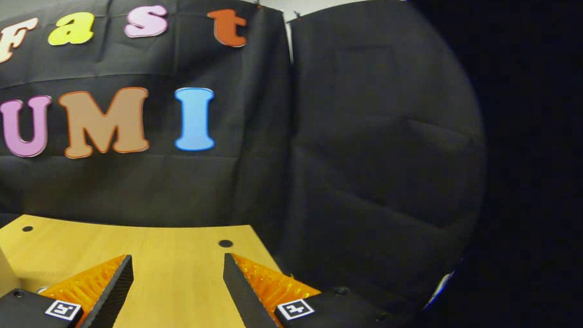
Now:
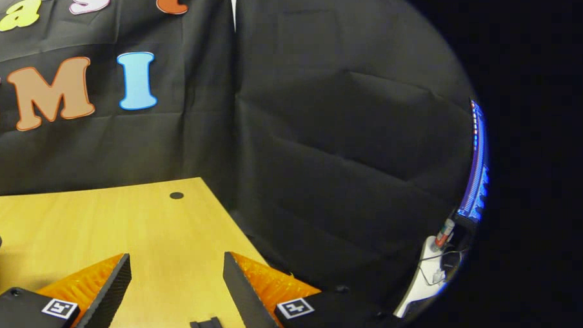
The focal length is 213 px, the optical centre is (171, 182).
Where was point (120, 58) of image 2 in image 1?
[179, 93]
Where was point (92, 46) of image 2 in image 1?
[150, 76]
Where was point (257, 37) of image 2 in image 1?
[315, 78]
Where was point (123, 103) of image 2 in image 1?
[179, 142]
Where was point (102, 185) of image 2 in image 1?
[148, 224]
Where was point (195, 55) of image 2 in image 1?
[255, 95]
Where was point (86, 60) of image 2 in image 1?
[143, 92]
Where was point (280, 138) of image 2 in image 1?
[335, 188]
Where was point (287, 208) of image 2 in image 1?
[332, 260]
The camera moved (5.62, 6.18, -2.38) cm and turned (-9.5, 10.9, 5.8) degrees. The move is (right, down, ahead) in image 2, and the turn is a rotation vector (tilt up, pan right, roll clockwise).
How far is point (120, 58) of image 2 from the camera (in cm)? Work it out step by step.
In image 1: (179, 93)
Lens distortion: too large to triangulate
Depth by eye ≈ 76.0 cm
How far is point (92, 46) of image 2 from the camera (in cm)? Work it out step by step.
In image 1: (150, 76)
Lens distortion: too large to triangulate
Depth by eye ≈ 69.4 cm
